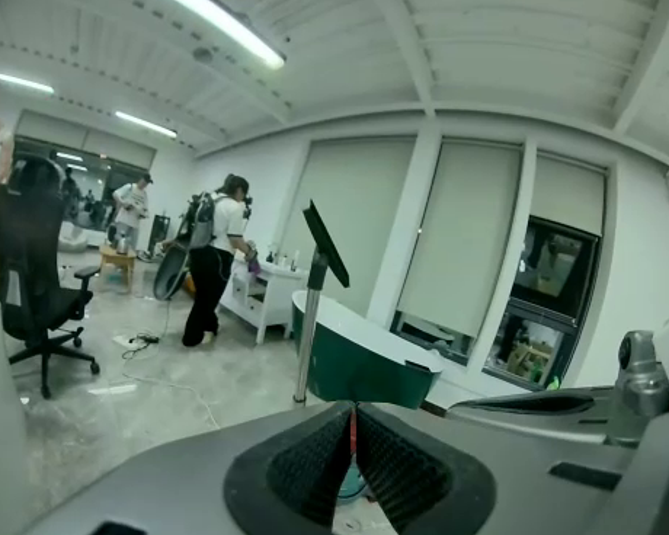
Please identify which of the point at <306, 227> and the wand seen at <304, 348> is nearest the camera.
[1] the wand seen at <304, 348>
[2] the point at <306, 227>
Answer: 1
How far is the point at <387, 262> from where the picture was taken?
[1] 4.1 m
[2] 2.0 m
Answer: 2
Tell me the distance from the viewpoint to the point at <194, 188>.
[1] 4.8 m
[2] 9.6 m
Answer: 1
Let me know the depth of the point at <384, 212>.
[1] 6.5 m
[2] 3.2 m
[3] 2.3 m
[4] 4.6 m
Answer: 3
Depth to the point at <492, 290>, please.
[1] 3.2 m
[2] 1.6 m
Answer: 2
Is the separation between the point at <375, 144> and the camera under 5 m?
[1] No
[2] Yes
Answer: 2
